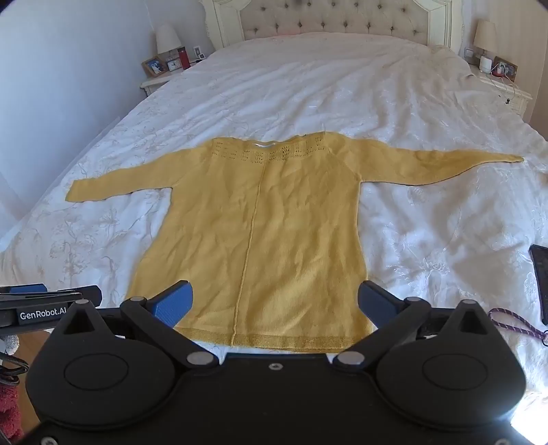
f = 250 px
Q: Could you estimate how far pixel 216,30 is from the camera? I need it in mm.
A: 1435
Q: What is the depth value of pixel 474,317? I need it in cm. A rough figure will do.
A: 7
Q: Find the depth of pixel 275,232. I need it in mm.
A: 426
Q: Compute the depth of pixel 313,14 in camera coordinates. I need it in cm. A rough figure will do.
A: 124
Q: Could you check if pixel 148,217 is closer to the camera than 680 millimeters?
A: yes
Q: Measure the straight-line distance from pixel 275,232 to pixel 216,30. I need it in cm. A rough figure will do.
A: 182
